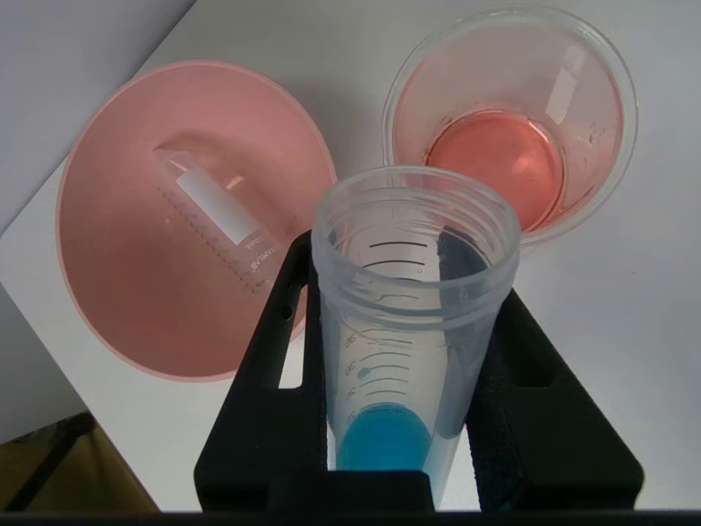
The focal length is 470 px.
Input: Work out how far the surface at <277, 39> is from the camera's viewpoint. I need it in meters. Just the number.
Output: 0.288
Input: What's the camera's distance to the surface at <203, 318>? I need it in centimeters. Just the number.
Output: 26.8
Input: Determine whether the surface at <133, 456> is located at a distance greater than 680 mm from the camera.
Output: nope
